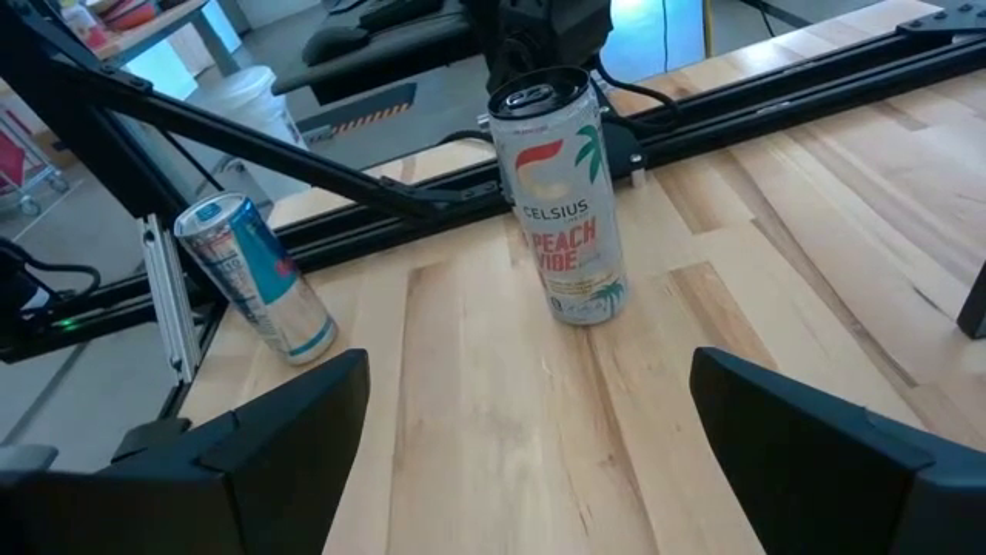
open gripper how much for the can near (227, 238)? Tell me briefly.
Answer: 51 mm, roughly.
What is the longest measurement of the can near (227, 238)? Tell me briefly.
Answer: About 138 mm, I think.
